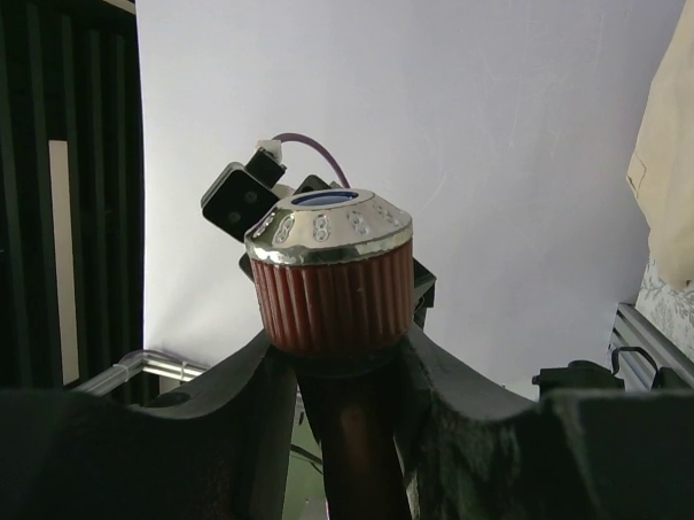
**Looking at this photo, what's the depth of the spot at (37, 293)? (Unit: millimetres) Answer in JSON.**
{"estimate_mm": 2013}

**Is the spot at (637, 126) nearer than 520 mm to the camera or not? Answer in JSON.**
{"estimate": false}

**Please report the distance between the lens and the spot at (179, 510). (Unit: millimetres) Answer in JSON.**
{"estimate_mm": 57}

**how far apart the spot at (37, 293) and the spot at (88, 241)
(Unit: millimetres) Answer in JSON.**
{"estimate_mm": 345}

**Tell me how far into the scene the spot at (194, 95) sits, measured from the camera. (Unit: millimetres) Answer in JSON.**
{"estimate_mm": 831}

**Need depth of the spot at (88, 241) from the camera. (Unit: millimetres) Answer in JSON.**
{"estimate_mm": 2230}

